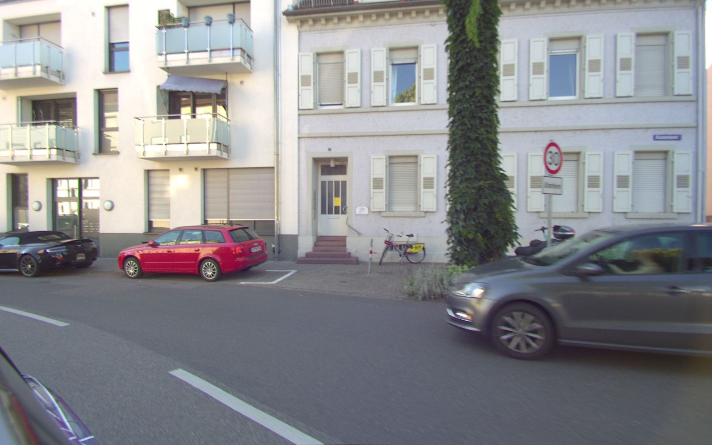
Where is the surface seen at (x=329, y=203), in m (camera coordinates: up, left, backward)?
(0.63, 0.76, -13.64)

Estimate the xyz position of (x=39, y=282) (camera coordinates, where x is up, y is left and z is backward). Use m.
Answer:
(-1.71, 8.93, -10.60)

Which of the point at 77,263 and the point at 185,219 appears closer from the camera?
the point at 77,263

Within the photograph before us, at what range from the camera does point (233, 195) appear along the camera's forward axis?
44.9ft

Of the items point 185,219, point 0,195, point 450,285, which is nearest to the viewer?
point 450,285

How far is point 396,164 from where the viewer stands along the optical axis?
41.8ft

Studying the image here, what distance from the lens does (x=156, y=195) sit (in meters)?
14.2

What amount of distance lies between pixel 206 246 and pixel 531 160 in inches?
401

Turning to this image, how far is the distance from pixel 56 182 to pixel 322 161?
36.1ft

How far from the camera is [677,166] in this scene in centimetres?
1131

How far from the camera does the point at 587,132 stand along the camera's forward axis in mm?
11692

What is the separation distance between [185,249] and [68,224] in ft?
32.2

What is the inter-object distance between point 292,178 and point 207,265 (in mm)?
4575

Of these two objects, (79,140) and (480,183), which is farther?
(79,140)

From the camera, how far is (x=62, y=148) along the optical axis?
13.8 m

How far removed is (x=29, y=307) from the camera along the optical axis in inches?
275

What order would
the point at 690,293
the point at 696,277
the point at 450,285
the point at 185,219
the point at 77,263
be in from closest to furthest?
the point at 690,293 → the point at 696,277 → the point at 450,285 → the point at 77,263 → the point at 185,219

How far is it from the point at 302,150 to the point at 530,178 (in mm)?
7625

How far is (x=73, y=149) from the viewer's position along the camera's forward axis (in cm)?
1424

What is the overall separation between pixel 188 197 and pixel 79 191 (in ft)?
16.2

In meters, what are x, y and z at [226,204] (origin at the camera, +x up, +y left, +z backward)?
(0.59, 4.61, -13.70)

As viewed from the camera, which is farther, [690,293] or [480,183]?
[480,183]

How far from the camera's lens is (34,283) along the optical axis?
10338 mm
